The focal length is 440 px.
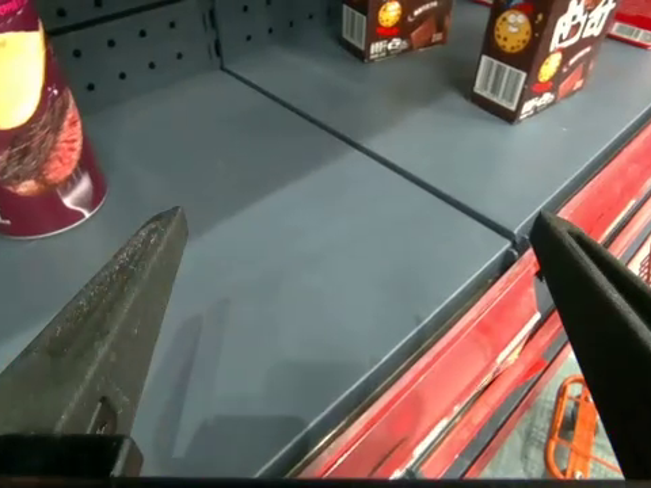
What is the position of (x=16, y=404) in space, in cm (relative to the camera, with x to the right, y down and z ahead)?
(-4.8, 2.5, 6.8)

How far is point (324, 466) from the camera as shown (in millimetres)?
165

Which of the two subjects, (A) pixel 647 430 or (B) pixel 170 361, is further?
(B) pixel 170 361

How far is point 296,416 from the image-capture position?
174mm

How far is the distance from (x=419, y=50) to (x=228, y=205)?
0.814ft

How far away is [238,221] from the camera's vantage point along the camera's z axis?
0.245 m

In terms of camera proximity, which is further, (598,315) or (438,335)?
(438,335)

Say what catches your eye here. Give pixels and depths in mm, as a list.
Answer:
- grey shelf board (296, 244): 235 mm

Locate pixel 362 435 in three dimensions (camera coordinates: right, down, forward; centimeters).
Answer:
(1.5, 7.6, 17.5)

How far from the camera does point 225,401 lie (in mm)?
177

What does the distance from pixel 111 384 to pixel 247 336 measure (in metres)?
0.117

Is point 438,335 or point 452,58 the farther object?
point 452,58

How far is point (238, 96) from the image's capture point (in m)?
0.328

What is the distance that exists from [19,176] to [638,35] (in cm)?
50.5

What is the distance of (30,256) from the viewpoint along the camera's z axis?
0.224 metres

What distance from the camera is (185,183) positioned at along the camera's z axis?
264mm

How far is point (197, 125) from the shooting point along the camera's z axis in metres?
0.303

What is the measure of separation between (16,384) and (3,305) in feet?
0.543
